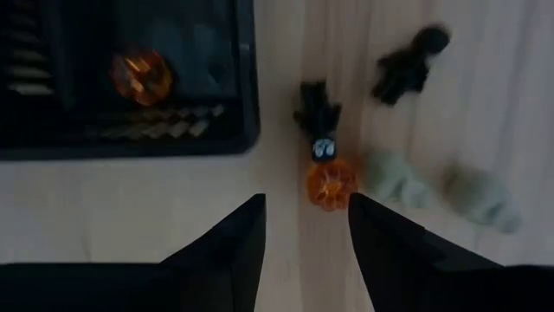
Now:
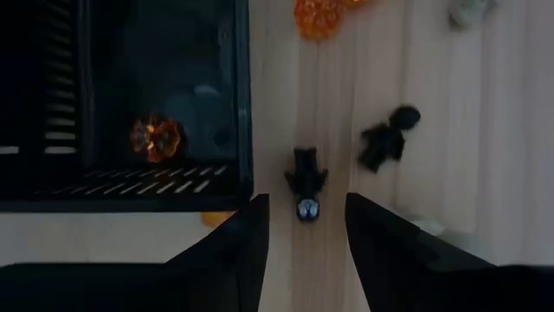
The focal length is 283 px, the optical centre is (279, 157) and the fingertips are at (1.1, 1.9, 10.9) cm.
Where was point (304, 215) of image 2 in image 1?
[320, 155]
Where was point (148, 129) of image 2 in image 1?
[133, 68]
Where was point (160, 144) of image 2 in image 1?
[149, 84]
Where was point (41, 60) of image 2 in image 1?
out of view
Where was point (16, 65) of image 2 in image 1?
out of view
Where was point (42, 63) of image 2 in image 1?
out of view
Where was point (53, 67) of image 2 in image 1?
out of view
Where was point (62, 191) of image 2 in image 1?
[44, 137]
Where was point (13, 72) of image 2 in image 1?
out of view
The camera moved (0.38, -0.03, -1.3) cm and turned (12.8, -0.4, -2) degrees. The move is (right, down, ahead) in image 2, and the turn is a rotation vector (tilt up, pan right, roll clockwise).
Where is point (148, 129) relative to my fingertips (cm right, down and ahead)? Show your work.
In image 1: (133, 68)
Lens distortion: small
Without the rotation = (133, 68) rotated by (-12.8, 0.4, 2) degrees = (144, 129)
Shift in x = 144 - 148 = -4 px, too small to triangulate
Depth ≈ 13.8 cm
Right of the camera = (x - centre x) · depth / focal length = (148 - 279) · 13.8 / 283 = -6.4 cm
Down from the camera = (y - centre y) · depth / focal length = (129 - 157) · 13.8 / 283 = -1.4 cm
Offset = (right, down, depth) - fingertips = (-6.4, -1.4, 13.8) - (1.1, 1.9, 10.9) = (-7.5, -3.3, 2.9) cm
Between the fingers? no
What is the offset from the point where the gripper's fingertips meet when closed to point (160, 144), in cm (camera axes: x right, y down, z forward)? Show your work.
In image 1: (149, 84)
Lens distortion: small
Without the rotation = (149, 84) rotated by (-12.8, 0.4, 2) degrees = (157, 145)
Shift in x = 157 - 160 = -3 px, too small to triangulate
Depth ≈ 13.9 cm
Right of the camera = (x - centre x) · depth / focal length = (160 - 279) · 13.9 / 283 = -5.8 cm
Down from the camera = (y - centre y) · depth / focal length = (144 - 157) · 13.9 / 283 = -0.6 cm
Offset = (right, down, depth) - fingertips = (-5.8, -0.6, 13.9) - (1.1, 1.9, 10.9) = (-6.9, -2.5, 3.0) cm
Between the fingers? no
